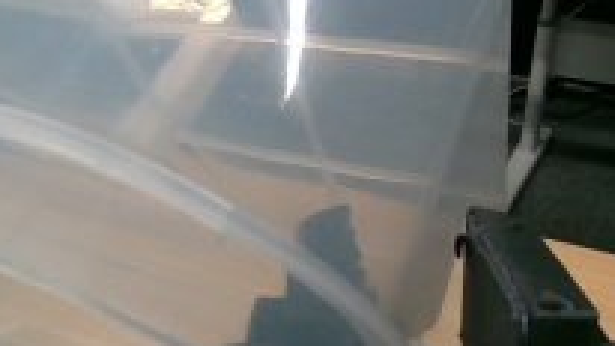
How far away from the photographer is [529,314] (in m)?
0.074

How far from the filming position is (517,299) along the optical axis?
79mm

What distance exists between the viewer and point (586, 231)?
1.494 metres

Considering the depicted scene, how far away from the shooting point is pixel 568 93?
2055 mm

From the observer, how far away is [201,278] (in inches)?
2.97

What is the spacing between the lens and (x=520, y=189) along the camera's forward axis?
165.0cm
